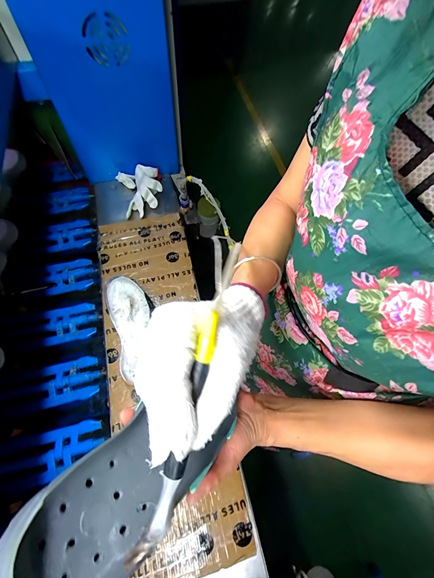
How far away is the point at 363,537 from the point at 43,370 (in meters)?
1.44

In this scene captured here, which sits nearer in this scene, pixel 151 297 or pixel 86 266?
pixel 151 297

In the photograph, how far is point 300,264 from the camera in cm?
24.9

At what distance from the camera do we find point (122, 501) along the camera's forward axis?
20.8 cm

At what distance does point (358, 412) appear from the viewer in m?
0.31

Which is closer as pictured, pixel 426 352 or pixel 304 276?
pixel 426 352

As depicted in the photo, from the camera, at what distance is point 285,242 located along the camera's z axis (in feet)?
1.11

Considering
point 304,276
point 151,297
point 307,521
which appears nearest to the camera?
point 304,276

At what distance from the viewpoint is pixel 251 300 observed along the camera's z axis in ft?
0.82

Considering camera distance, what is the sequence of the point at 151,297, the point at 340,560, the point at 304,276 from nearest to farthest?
1. the point at 304,276
2. the point at 151,297
3. the point at 340,560

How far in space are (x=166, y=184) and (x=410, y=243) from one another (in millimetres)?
816

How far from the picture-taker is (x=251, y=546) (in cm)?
47.3

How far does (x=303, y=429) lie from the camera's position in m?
0.30

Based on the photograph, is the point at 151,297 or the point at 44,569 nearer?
the point at 44,569

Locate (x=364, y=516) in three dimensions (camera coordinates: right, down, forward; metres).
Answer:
(0.657, 1.014, 1.212)

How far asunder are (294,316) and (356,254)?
7.24 inches

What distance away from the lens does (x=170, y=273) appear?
28.13 inches

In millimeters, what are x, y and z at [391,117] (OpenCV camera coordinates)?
(101, -100, 158)

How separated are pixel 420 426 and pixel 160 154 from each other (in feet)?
3.99

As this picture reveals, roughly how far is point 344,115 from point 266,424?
0.29 m

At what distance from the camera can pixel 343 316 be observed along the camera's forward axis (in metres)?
0.22

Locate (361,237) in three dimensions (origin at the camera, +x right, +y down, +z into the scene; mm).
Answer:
(95, -34, 179)

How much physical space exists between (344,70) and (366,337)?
0.617 feet
